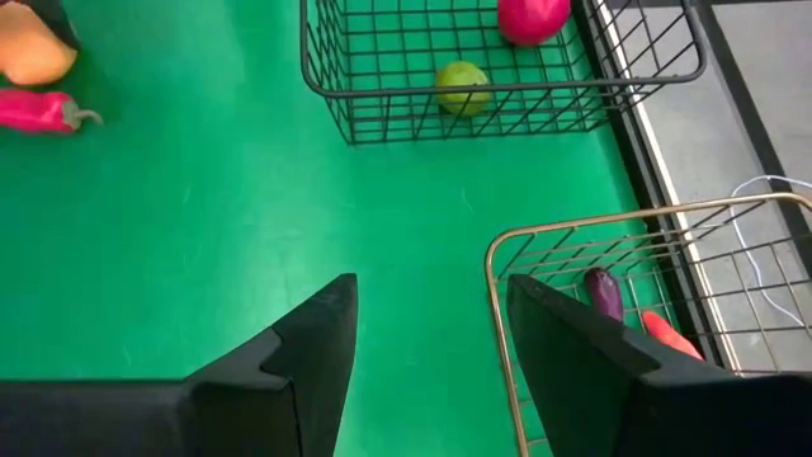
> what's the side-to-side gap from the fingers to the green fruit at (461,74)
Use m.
right by 0.038
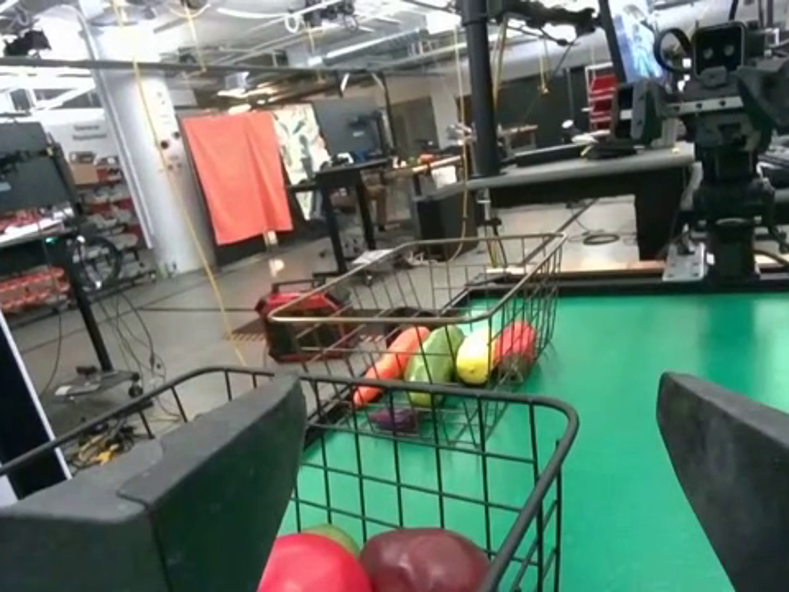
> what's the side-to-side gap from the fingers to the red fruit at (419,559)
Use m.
left by 0.019
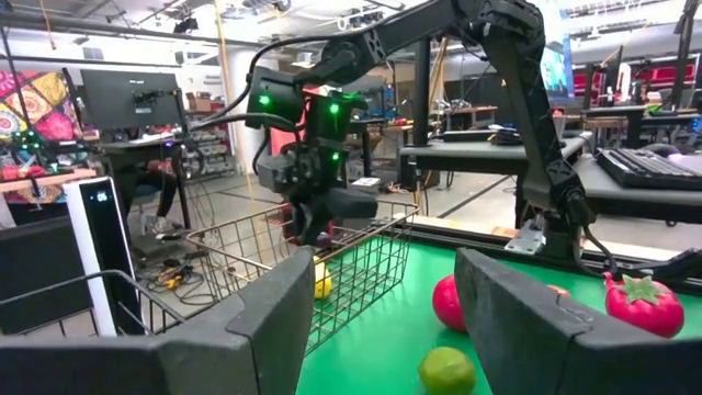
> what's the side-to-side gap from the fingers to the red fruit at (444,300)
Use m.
right by 0.096
